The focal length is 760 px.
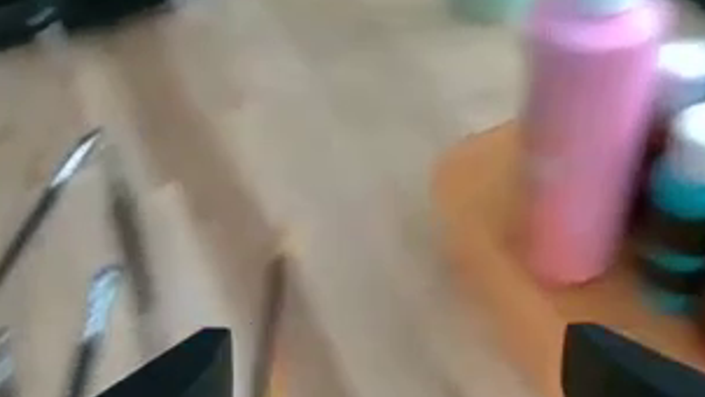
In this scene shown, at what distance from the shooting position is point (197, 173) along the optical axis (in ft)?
1.490

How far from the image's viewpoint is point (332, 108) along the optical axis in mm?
487

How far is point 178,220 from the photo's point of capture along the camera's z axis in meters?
0.428

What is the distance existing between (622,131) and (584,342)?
0.719 feet

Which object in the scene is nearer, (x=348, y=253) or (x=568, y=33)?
(x=568, y=33)

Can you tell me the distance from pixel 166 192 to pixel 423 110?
16.5cm

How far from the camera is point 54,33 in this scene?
0.583 metres

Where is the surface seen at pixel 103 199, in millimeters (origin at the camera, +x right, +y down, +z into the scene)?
(-148, 1, 448)

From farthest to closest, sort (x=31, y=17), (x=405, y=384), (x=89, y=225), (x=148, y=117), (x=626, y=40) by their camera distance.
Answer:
(x=31, y=17) > (x=148, y=117) > (x=89, y=225) > (x=405, y=384) > (x=626, y=40)

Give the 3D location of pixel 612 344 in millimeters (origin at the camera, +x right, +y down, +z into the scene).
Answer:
(33, 18, 95)

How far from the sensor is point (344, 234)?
406 mm

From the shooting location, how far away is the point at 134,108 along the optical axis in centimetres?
51.1

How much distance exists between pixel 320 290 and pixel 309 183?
0.081 metres

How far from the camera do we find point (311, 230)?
412 mm

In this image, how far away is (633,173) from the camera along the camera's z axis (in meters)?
0.329

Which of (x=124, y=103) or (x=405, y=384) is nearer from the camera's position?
(x=405, y=384)

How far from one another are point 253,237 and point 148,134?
0.412 ft

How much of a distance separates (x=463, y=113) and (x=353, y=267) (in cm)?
13.6

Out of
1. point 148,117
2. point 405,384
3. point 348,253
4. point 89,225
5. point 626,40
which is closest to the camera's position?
point 626,40

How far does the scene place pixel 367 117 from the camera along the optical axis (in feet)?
1.558

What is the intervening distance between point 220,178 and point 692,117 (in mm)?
263

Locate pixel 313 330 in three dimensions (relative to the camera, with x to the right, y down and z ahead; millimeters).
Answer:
(-19, 64, 363)

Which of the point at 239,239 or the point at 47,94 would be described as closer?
the point at 239,239
